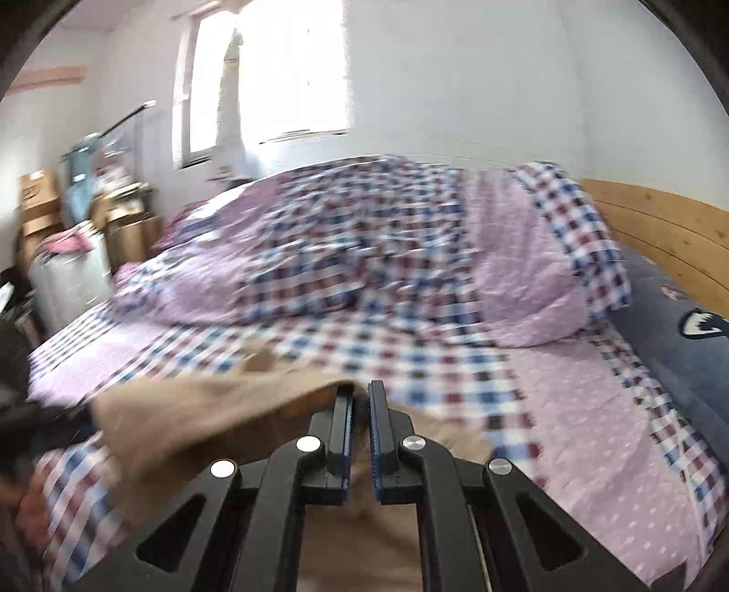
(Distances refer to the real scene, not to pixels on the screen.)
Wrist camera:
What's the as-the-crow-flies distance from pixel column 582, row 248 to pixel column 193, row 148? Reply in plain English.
roughly 172.5 centimeters

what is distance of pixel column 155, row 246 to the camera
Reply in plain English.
94.2 centimeters or so.

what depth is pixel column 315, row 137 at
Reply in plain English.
Close to 103.6 centimeters.

